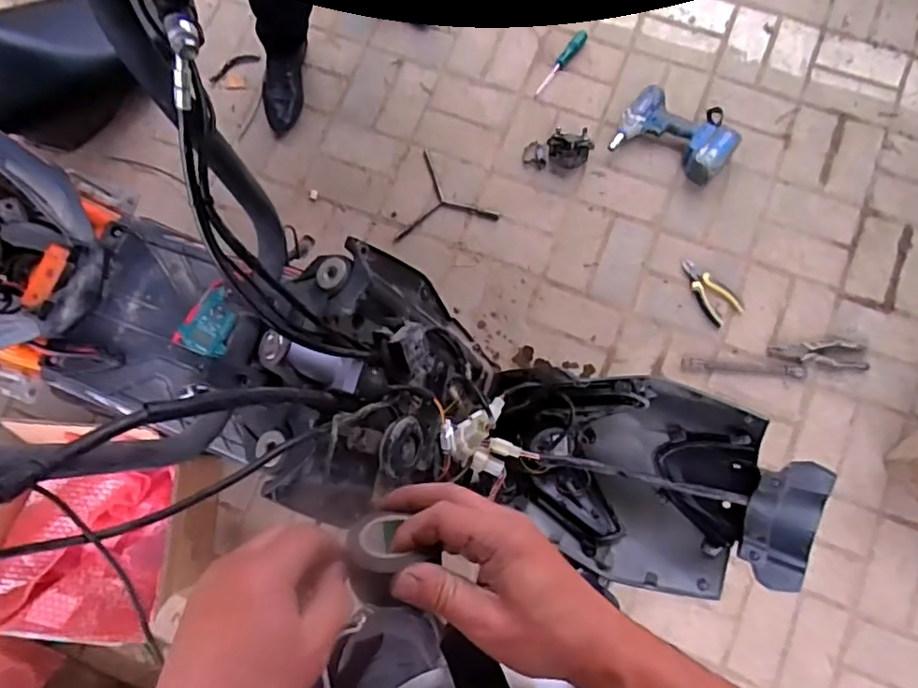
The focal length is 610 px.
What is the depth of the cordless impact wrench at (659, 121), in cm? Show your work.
Edges: (624, 111), (732, 155)
Real size parallel to the image plane: about 26.1 cm
Apparent size = sqrt((732 - 624)^2 + (155 - 111)^2) = 117 px
Distance from the camera = focal length * real size / apparent size = 610 * 26.1 / 117 = 136.1 cm
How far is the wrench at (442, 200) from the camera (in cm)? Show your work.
Edges: (393, 243), (500, 213)
Real size parallel to the image plane: about 25.3 cm
Apparent size = sqrt((500 - 393)^2 + (243 - 213)^2) = 111 px
Distance from the camera = focal length * real size / apparent size = 610 * 25.3 / 111 = 139.0 cm
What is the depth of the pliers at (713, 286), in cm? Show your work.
Edges: (680, 264), (723, 322)
Real size parallel to the image plane: about 16.3 cm
Apparent size = sqrt((723 - 680)^2 + (322 - 264)^2) = 72 px
Distance from the camera = focal length * real size / apparent size = 610 * 16.3 / 72 = 138.1 cm
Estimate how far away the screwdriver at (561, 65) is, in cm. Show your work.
Edges: (586, 30), (534, 96)
Real size parallel to the image plane: about 19.9 cm
Apparent size = sqrt((586 - 534)^2 + (96 - 30)^2) = 84 px
Distance from the camera = focal length * real size / apparent size = 610 * 19.9 / 84 = 144.5 cm
